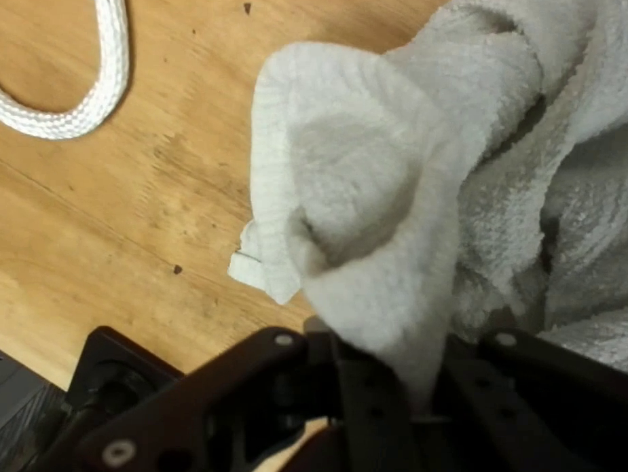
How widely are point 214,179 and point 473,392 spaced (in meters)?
0.183

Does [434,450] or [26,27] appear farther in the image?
[26,27]

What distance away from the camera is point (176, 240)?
0.889ft

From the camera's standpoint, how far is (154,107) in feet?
0.792

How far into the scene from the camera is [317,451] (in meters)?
0.088

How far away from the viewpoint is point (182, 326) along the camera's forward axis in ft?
0.970

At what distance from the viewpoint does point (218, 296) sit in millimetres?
280

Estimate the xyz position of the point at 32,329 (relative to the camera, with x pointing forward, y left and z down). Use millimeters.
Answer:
(329, 195, 65)

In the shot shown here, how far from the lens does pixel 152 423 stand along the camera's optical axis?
0.293 ft

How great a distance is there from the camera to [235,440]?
0.107 metres

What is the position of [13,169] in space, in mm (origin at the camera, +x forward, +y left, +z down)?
(277, 175, -39)

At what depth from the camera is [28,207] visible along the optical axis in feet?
0.936

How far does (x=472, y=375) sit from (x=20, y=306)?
319 millimetres

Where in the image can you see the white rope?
[53,125]

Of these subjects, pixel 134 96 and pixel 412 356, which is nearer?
pixel 412 356

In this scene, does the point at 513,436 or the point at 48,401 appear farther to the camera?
the point at 48,401

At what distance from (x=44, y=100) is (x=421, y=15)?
7.60 inches

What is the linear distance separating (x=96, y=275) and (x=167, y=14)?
159 mm
